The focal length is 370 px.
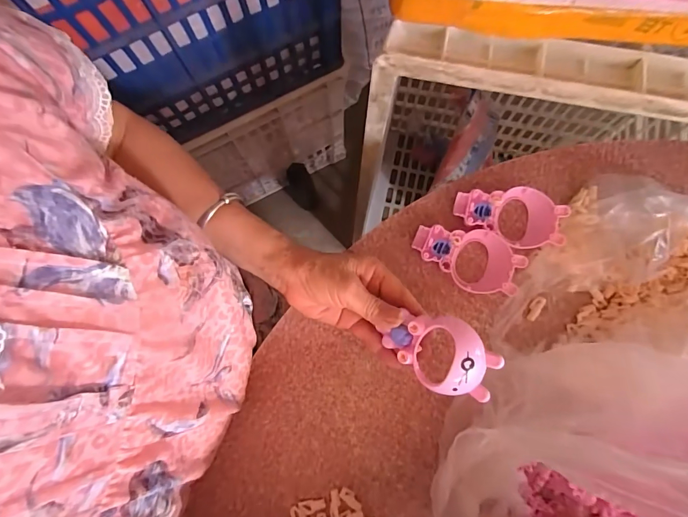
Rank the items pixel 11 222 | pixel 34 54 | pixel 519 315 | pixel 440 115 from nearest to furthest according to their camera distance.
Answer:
pixel 11 222 → pixel 34 54 → pixel 519 315 → pixel 440 115

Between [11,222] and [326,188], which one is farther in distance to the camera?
[326,188]

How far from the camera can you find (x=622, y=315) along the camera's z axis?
1.161ft

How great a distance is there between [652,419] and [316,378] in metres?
0.271

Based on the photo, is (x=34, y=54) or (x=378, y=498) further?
(x=378, y=498)

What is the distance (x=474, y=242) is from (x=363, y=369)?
0.557 ft

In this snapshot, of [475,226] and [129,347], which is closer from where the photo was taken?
[129,347]

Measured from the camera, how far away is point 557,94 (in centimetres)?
31.6

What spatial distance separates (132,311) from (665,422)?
0.376 meters

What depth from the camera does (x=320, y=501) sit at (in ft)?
1.135

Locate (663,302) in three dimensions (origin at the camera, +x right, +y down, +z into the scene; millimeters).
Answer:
(293, 41, 343)

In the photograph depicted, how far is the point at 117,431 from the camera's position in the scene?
21.2 centimetres

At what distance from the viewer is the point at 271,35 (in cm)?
63.3

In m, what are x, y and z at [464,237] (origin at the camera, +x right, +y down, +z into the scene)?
(0.118, -0.021, 0.364)

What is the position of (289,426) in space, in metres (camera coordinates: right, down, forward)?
(-0.052, 0.161, 0.357)

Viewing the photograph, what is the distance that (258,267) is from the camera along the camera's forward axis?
34.8cm

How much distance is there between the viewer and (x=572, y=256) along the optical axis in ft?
1.198

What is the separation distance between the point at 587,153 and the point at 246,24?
0.529 m

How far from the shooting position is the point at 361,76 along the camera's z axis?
3.855 ft

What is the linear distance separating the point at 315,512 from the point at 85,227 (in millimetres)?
314

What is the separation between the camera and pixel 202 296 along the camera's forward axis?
26.8 cm

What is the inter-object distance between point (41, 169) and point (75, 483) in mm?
156

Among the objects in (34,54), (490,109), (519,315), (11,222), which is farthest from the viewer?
(490,109)
